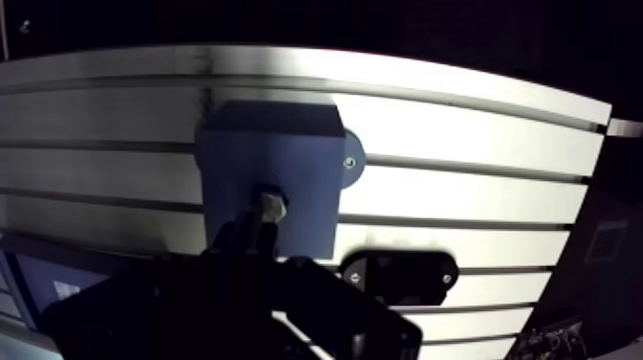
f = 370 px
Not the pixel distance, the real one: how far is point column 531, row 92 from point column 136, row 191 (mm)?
316

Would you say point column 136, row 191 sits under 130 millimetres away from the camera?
no

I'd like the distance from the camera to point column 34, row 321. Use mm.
312

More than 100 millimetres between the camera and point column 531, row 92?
yes

